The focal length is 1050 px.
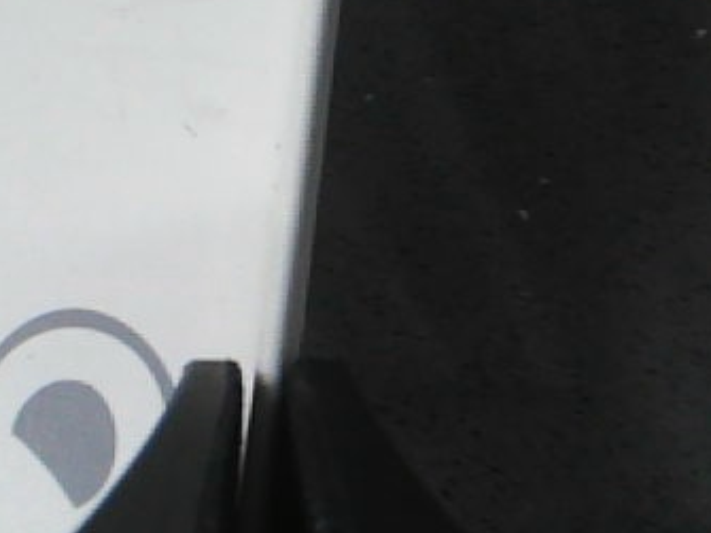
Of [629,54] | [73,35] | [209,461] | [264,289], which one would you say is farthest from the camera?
[629,54]

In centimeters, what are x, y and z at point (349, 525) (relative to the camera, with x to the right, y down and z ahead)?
(-0.1, 2.0, 8.4)

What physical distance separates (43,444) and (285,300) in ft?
0.150

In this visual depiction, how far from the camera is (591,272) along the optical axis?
1.116 feet

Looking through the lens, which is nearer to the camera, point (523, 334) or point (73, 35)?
point (73, 35)

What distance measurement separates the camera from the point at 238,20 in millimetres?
156

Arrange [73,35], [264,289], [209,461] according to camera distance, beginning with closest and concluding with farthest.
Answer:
[209,461] → [264,289] → [73,35]

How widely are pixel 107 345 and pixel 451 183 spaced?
8.76 inches

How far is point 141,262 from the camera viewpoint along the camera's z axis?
15.3 centimetres

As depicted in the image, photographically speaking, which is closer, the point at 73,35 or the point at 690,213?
the point at 73,35

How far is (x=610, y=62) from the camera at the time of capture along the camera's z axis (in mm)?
359

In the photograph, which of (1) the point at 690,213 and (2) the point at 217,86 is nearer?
(2) the point at 217,86

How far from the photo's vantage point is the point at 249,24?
0.510 ft

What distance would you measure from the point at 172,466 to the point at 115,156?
78 mm

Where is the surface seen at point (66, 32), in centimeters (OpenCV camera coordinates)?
(-4.6, -3.7, 16.2)

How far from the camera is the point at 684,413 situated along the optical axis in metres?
0.321

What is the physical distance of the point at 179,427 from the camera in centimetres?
9.8

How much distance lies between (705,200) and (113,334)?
238 millimetres

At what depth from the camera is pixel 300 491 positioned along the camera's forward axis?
0.307 feet

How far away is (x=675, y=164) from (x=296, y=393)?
26.5cm

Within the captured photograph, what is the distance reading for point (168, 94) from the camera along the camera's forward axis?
6.19 inches

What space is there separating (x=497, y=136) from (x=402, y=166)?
0.034 metres

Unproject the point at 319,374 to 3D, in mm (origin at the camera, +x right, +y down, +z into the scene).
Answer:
(-4, 11, 111)
